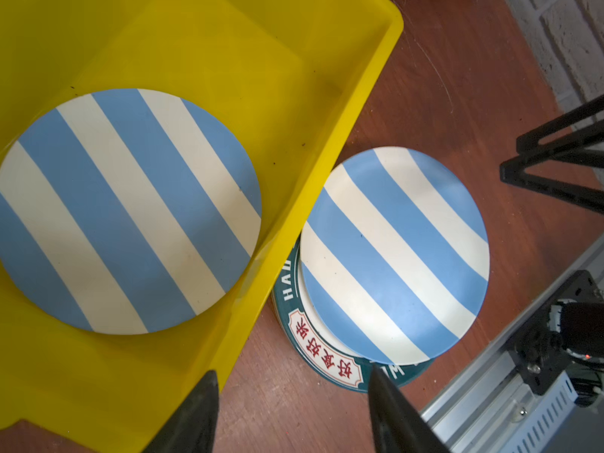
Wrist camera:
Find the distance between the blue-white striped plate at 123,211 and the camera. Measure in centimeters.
21.1 centimeters

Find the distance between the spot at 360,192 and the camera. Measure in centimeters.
26.0 centimeters

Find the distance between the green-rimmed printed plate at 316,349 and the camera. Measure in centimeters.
23.4 centimeters

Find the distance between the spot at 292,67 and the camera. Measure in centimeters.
31.3 centimeters

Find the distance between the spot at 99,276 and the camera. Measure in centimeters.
19.5 centimeters

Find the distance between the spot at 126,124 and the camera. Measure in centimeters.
22.7 centimeters

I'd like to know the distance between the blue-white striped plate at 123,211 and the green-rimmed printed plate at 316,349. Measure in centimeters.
20.4 centimeters

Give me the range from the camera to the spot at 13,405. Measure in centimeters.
11.0 centimeters

